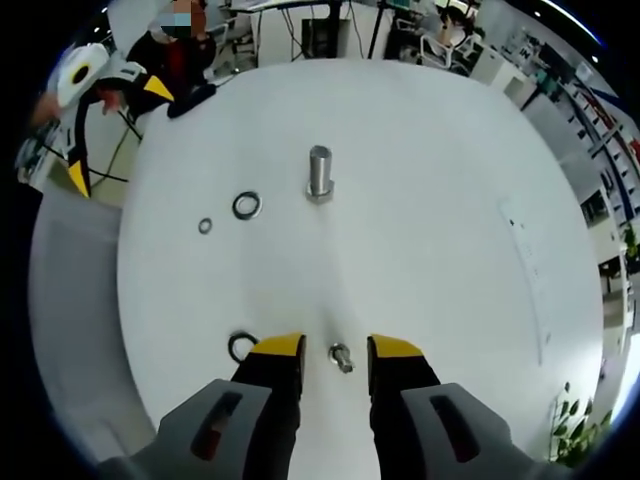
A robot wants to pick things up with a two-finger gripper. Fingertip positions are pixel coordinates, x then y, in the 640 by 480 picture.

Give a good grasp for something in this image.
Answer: [[299, 173], [340, 175]]

